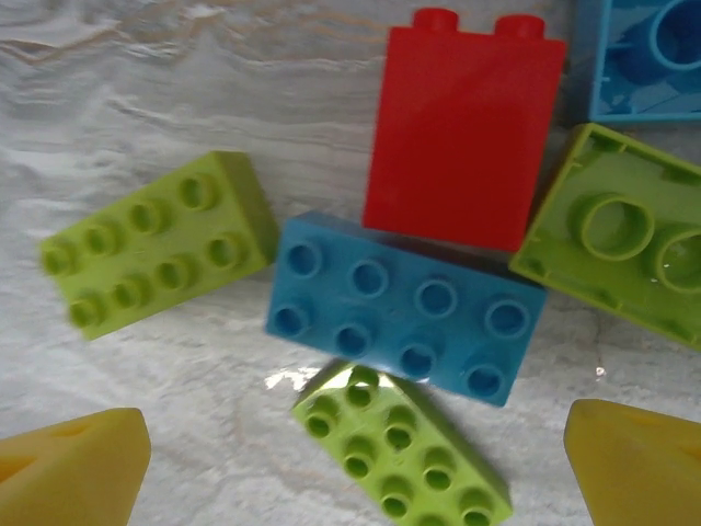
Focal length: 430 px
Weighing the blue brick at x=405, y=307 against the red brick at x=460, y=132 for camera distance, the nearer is the red brick.
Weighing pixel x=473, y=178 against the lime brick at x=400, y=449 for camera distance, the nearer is pixel x=473, y=178.
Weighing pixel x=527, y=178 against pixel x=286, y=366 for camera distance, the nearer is pixel x=527, y=178.
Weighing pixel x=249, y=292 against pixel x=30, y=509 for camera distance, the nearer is pixel x=30, y=509.
